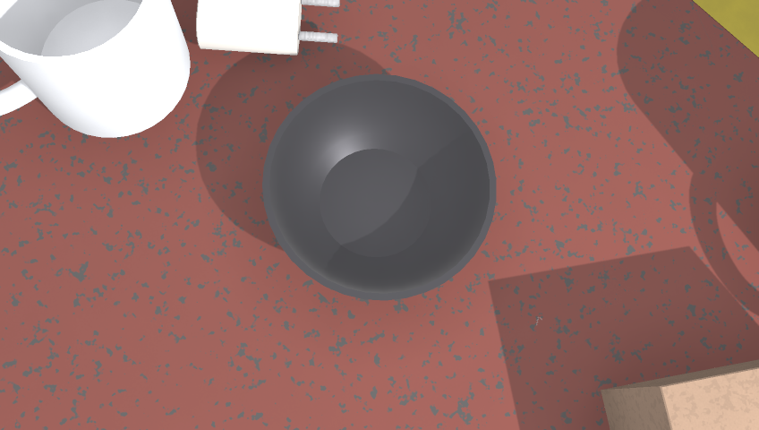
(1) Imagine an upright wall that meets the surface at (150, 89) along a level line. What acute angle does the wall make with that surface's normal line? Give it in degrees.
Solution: 90°
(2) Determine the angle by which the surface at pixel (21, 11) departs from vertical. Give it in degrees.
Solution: 0°
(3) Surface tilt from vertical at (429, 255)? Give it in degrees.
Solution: 41°
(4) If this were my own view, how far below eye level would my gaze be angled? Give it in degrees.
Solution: 76°
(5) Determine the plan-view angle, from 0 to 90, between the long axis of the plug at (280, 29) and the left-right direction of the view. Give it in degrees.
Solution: 2°
